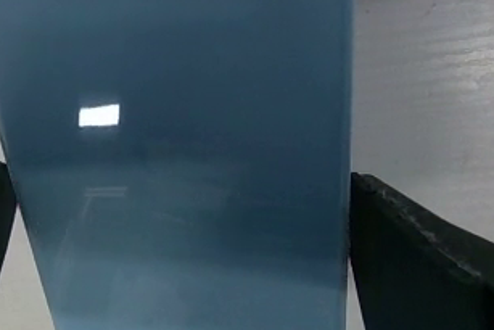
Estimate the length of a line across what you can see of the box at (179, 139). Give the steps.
Physical size ≈ 7.2 cm
Edge pixels: (1, 140), (350, 139)
Apparent size = sqrt((350 - 1)^2 + (140 - 139)^2) = 349 px
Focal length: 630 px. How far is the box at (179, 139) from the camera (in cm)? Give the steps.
Distance from the camera = focal length * physical size / apparent size = 630 * 7.2 / 349 = 13.0 cm
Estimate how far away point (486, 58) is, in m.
0.19
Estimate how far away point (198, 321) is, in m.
0.15
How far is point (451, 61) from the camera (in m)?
0.19
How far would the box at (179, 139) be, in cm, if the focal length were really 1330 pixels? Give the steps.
Distance from the camera = focal length * physical size / apparent size = 1330 * 7.2 / 349 = 27.4 cm
